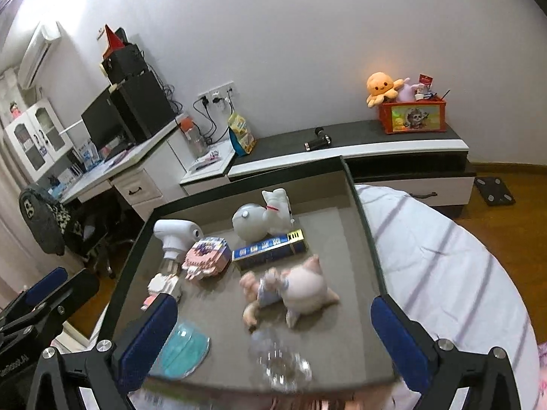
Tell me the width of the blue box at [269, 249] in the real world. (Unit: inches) 0.9 inches
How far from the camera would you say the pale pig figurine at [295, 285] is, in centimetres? 17.8 centimetres or so.
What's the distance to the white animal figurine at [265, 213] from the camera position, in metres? It's roughly 0.245 metres from the lens.
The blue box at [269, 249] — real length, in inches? I'd say 3.1 inches.
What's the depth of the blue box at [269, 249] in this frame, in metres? The camera is 0.237 metres from the blue box at [269, 249].
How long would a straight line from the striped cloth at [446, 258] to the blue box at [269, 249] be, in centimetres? That's roughly 18.1 centimetres.
